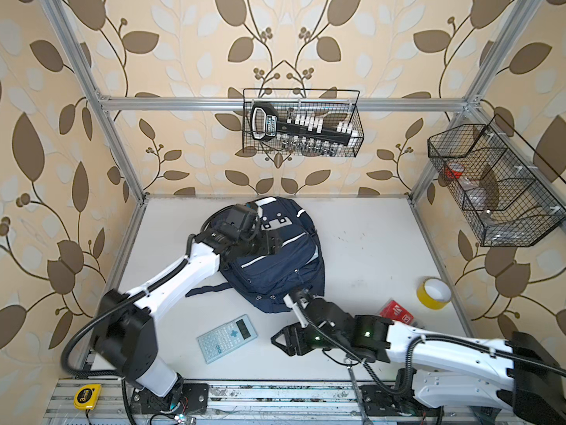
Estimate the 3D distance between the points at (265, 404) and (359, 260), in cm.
57.5
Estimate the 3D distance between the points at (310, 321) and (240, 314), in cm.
38.6
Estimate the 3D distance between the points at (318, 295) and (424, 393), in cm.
38.7
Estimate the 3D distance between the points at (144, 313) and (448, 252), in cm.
107.7
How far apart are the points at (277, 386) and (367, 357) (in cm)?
34.5
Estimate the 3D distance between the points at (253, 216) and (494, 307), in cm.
78.0
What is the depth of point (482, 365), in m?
0.444
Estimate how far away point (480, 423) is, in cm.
71.6
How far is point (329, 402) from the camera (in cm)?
76.0
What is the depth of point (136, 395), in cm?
75.2
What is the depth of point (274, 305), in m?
0.858
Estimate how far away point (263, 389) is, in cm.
77.9
